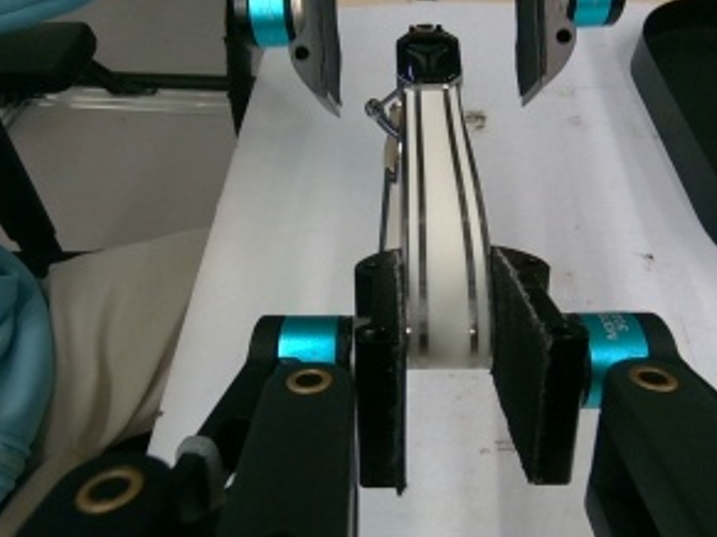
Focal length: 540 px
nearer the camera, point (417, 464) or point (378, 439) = Point (378, 439)
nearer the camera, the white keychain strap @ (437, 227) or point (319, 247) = The white keychain strap @ (437, 227)
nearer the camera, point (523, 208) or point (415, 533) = Point (415, 533)
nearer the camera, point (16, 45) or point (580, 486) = Point (580, 486)
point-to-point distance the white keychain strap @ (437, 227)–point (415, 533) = 0.172 m
